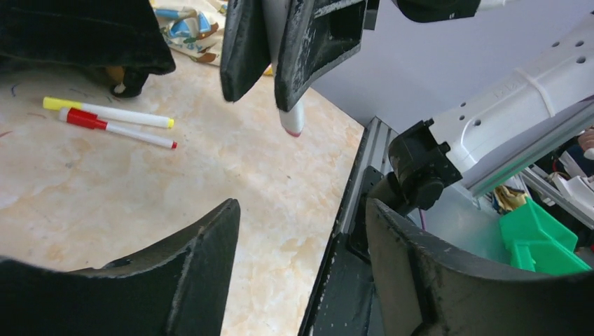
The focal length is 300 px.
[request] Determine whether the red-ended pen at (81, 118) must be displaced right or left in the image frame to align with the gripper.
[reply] right
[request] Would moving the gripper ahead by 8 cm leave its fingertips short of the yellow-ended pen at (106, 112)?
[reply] Yep
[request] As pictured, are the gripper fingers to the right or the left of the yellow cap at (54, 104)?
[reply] right
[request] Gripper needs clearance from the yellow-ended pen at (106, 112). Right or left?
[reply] right
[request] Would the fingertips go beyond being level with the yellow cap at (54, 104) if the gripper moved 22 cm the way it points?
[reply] Yep
